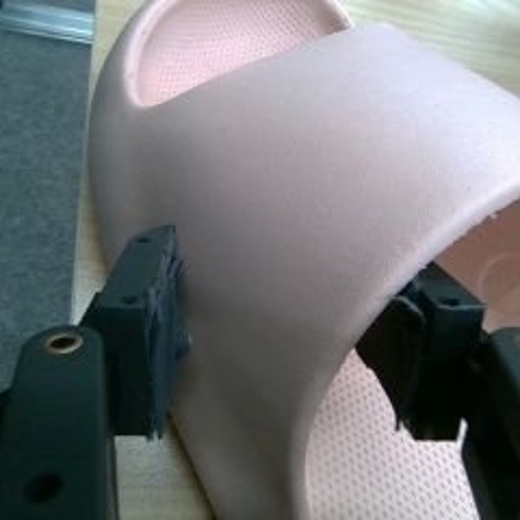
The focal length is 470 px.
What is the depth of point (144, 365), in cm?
7.7
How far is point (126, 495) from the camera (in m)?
0.116
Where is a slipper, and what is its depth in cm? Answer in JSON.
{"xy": [339, 163], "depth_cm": 8.8}
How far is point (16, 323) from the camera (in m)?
0.752
